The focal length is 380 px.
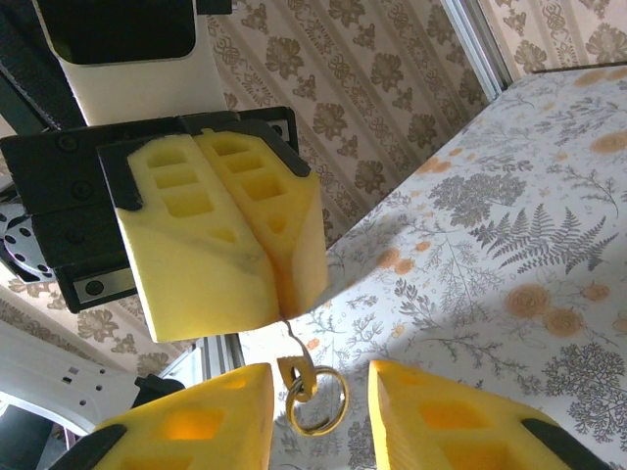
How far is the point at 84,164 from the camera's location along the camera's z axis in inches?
4.72

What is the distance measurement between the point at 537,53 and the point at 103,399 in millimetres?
822

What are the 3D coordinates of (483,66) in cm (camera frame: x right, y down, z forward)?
(32.8, -33.1, 74.4)

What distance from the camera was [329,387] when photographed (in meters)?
0.452

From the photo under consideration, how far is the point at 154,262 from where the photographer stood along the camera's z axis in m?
0.083

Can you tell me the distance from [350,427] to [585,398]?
0.214 metres

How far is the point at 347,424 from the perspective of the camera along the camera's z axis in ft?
1.305

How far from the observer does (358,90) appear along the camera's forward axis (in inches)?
27.77

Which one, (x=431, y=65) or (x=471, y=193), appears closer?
(x=471, y=193)

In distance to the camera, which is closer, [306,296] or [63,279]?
[306,296]

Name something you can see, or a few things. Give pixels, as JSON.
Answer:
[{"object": "key", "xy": [292, 370]}, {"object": "small ring", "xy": [315, 401]}]

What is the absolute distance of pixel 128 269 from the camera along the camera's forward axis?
0.145m

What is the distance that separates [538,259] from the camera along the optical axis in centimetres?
39.7

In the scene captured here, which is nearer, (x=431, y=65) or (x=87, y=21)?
(x=87, y=21)

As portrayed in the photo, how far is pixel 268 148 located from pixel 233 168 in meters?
0.013

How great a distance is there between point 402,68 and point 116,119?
691mm

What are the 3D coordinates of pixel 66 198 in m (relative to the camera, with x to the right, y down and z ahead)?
(-0.079, -0.011, 0.119)

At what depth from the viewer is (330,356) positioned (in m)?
0.487
